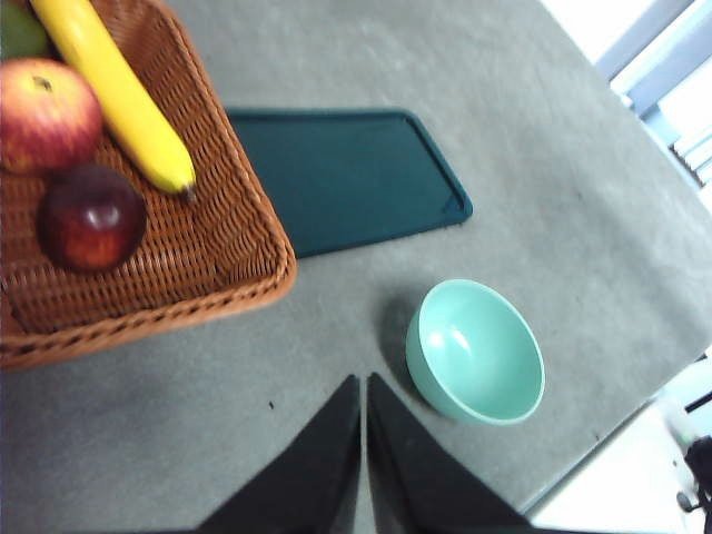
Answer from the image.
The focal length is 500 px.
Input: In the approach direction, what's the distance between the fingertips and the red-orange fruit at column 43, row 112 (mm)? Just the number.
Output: 209
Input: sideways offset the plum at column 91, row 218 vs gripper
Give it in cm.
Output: 15.6 to the left
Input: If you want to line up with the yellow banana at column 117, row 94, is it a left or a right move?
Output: left
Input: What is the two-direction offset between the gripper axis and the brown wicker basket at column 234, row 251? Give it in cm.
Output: 9.5 to the left and 4.6 down
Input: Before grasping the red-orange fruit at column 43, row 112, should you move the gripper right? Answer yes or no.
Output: no
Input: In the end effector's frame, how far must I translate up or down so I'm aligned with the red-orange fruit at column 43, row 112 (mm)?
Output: 52 up
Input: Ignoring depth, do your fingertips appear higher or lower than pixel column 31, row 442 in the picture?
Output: higher
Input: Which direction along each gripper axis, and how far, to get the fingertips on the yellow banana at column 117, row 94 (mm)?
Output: 176 to the left, 60 up and 276 forward
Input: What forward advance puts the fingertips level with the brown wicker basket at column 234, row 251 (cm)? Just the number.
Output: 24.2
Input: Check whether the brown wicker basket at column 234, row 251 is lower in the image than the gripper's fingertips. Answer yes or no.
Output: no
